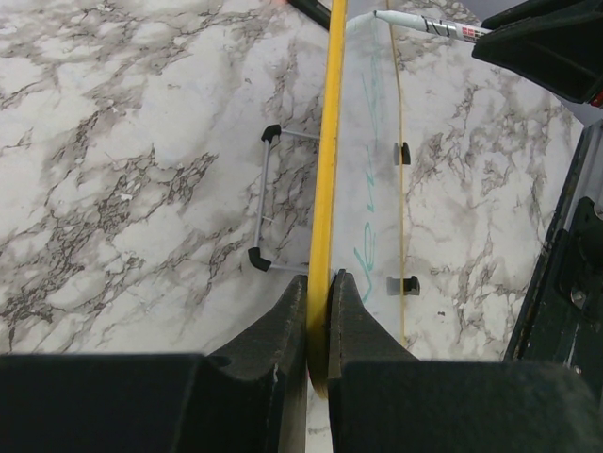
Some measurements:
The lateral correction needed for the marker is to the right.
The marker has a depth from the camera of 27.7 cm.
